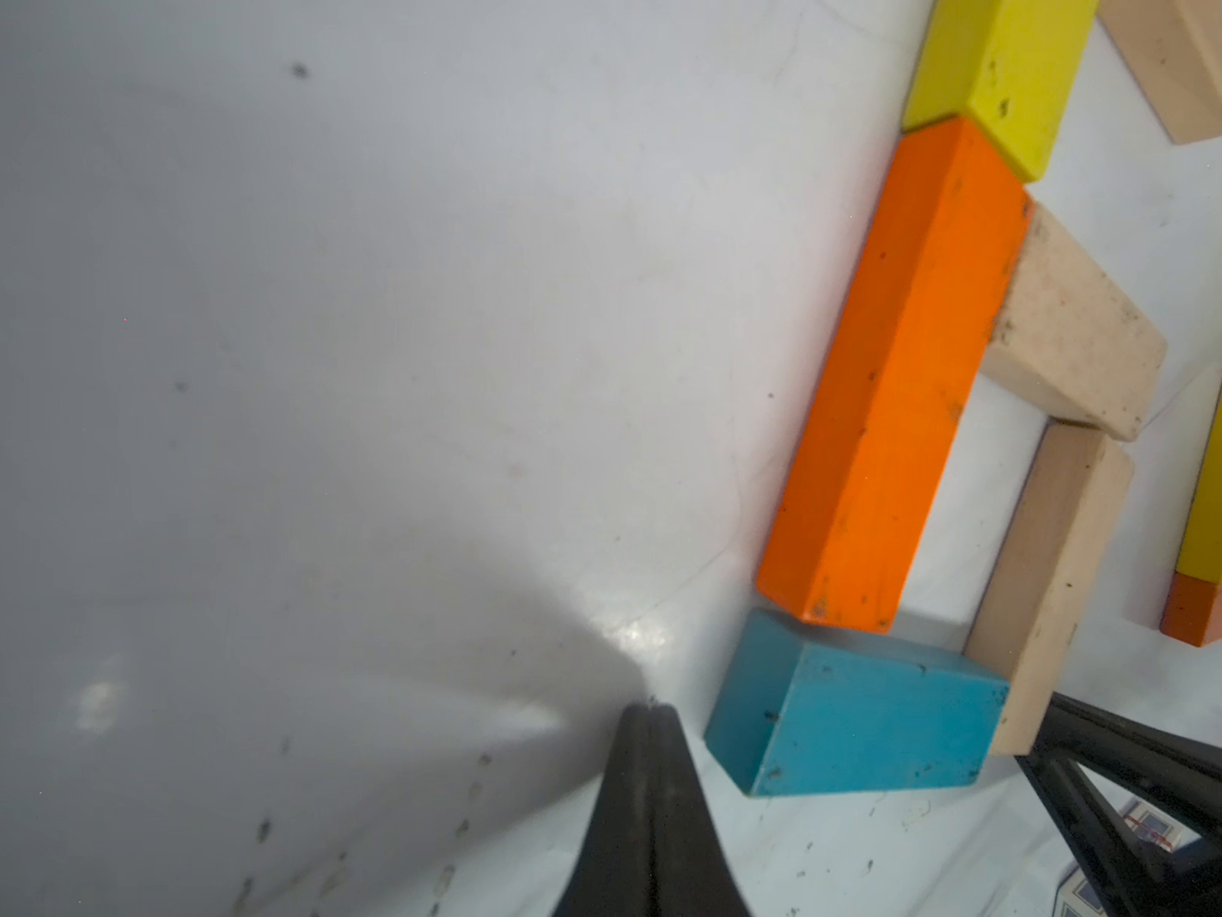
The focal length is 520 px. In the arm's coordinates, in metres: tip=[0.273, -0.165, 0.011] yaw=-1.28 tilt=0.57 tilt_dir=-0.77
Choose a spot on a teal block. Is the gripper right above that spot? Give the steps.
Teal block: at (847, 711)
Where the gripper would land: (643, 728)
Offset right in the image ≈ 0.038 m
Offset up in the image ≈ 0.000 m
Image right, in the arm's axes = (cos(yaw), sin(yaw)) = (cos(-1.28), sin(-1.28)) = (0.287, -0.958)
Image up, in the arm's axes = (-sin(yaw), cos(yaw)) = (0.958, 0.287)
Move = offset right × image right + offset up × image up = 0.038 × (0.287, -0.958) + 0.000 × (0.958, 0.287) = (0.011, -0.036) m
Goal = tip + move = (0.273, -0.165) + (0.011, -0.036) = (0.284, -0.201) m
Length of the move = √(0.011² + (-0.036)²) = 0.038 m
Lined up (within 0.02 m)? 0.038 ≥ 0.02, so no
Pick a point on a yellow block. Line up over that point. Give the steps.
Yellow block: at (1004, 49)
Where the gripper would land: (643, 728)
Offset right in the image ≈ 0.061 m
Offset up in the image ≈ 0.114 m
Image right, in the arm's axes = (cos(yaw), sin(yaw)) = (cos(-1.28), sin(-1.28)) = (0.287, -0.958)
Image up, in the arm's axes = (-sin(yaw), cos(yaw)) = (0.958, 0.287)
Move = offset right × image right + offset up × image up = 0.061 × (0.287, -0.958) + 0.114 × (0.958, 0.287) = (0.127, -0.026) m
Goal = tip + move = (0.273, -0.165) + (0.127, -0.026) = (0.400, -0.191) m
Length of the move = √(0.127² + (-0.026)²) = 0.130 m
Lined up before moving (within 0.02 m)? 0.130 ≥ 0.02, so no
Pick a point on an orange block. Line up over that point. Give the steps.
Orange block: at (948, 227)
Where the gripper would land: (643, 728)
Offset right in the image ≈ 0.053 m
Offset up in the image ≈ 0.086 m
Image right, in the arm's axes = (cos(yaw), sin(yaw)) = (cos(-1.28), sin(-1.28)) = (0.287, -0.958)
Image up, in the arm's axes = (-sin(yaw), cos(yaw)) = (0.958, 0.287)
Move = offset right × image right + offset up × image up = 0.053 × (0.287, -0.958) + 0.086 × (0.958, 0.287) = (0.098, -0.026) m
Goal = tip + move = (0.273, -0.165) + (0.098, -0.026) = (0.371, -0.191) m
Length of the move = √(0.098² + (-0.026)²) = 0.101 m
Lined up before moving (within 0.02 m)? 0.101 ≥ 0.02, so no
